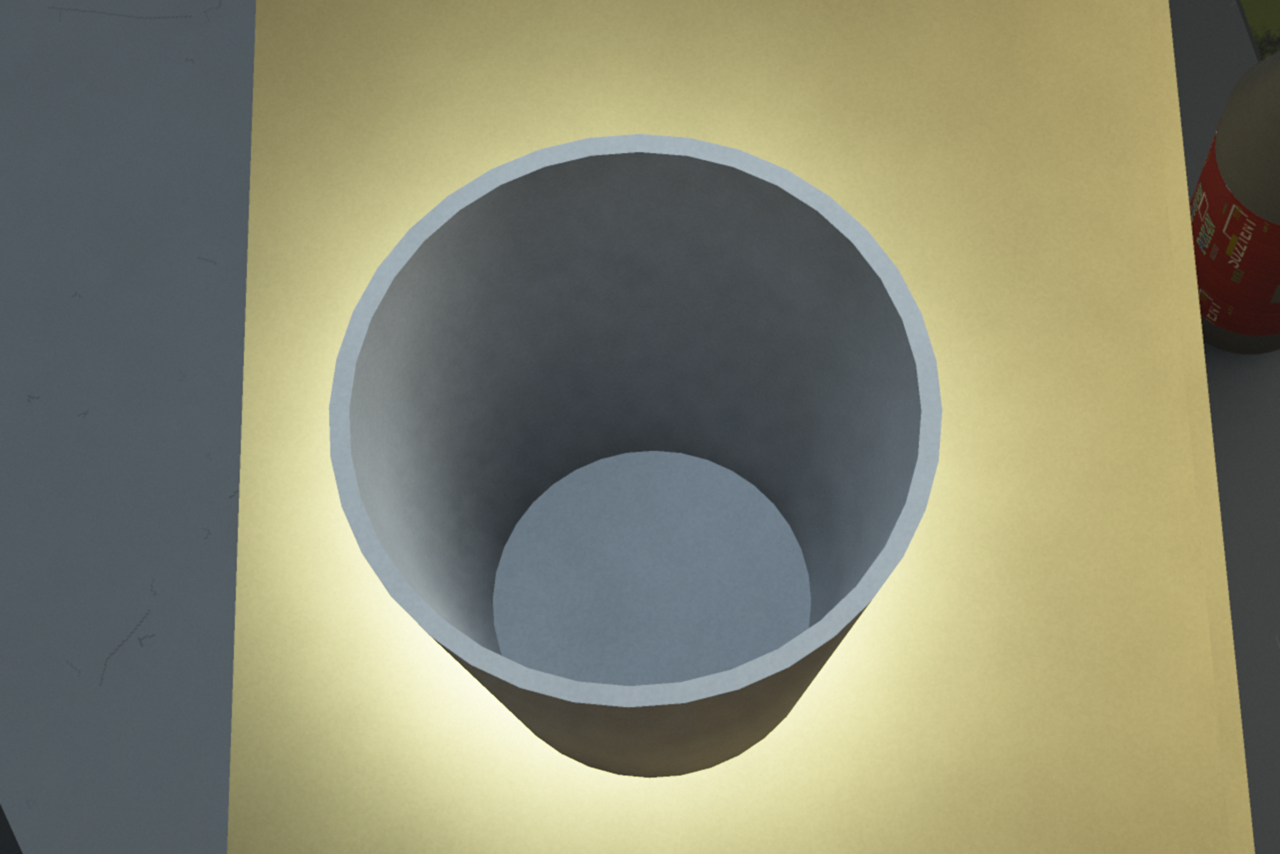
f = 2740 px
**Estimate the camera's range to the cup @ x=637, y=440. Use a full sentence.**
The camera sees the cup @ x=637, y=440 at a depth of 49 cm.

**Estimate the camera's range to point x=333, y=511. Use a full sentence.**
The camera sees point x=333, y=511 at a depth of 49 cm.

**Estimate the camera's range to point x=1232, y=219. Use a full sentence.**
The camera sees point x=1232, y=219 at a depth of 77 cm.

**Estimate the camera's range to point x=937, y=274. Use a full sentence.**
The camera sees point x=937, y=274 at a depth of 51 cm.

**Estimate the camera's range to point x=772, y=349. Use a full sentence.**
The camera sees point x=772, y=349 at a depth of 45 cm.

